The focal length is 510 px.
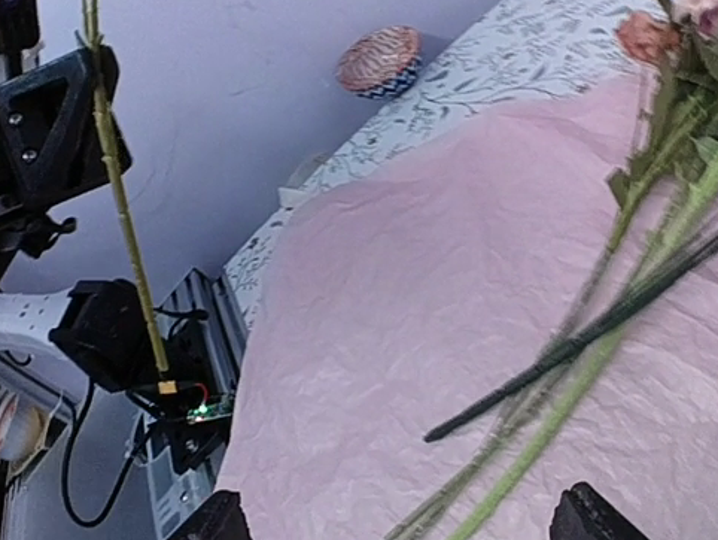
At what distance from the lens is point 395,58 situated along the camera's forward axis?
1.905 feet

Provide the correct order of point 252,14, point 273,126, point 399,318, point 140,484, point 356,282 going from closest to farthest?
point 399,318 → point 356,282 → point 140,484 → point 252,14 → point 273,126

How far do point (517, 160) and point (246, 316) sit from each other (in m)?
0.30

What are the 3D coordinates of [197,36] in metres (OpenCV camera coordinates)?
(-0.200, -0.280, 0.551)

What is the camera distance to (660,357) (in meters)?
0.22

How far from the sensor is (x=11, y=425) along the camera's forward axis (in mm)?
651

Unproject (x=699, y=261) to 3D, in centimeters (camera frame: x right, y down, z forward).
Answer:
(18.7, -0.3, 23.6)

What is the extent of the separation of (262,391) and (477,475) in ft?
0.67

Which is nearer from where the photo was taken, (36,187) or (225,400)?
(36,187)

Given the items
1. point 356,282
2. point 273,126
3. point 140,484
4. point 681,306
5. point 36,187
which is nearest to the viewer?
point 36,187

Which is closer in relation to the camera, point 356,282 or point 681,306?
point 681,306

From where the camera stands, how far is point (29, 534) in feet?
1.82

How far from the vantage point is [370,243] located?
42.6 cm

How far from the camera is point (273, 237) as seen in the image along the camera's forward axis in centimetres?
58.2

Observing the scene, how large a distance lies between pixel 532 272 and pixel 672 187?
10.5 cm

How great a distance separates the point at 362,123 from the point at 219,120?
195 millimetres

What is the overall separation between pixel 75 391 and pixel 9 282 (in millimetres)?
190

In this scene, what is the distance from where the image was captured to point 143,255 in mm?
642

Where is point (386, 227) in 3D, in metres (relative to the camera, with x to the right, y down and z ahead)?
(0.023, -0.036, 0.430)

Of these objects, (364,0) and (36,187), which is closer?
(36,187)

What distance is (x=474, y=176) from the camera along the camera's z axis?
400 mm

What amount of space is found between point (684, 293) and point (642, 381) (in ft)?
0.18

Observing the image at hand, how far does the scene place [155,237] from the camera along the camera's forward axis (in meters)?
0.64
